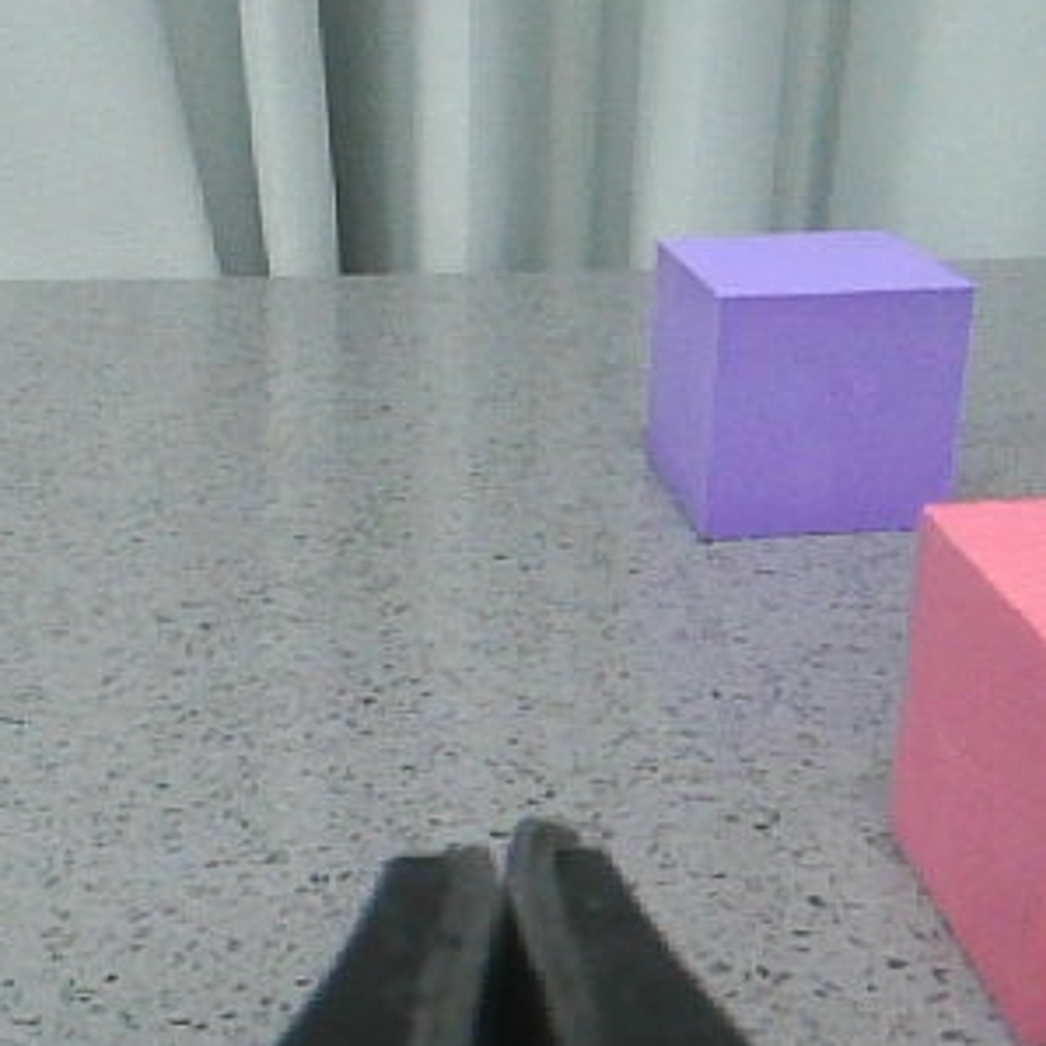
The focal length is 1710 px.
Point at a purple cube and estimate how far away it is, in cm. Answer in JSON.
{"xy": [806, 397], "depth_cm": 39.6}
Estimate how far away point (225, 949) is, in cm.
25.9
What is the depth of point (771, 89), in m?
0.647
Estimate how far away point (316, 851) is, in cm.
28.3
